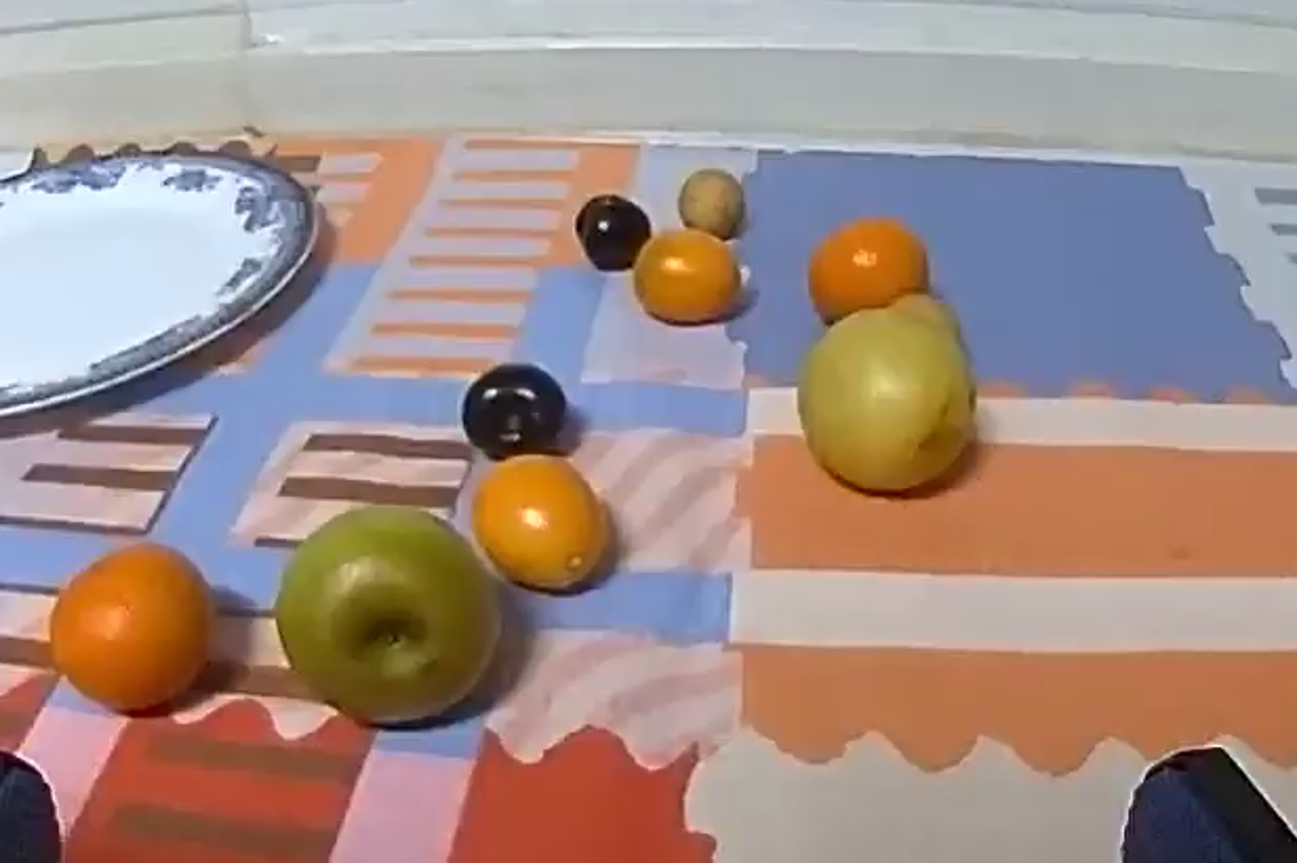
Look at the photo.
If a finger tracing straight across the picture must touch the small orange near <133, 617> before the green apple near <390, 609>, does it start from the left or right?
left

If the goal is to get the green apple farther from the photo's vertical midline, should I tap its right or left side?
right

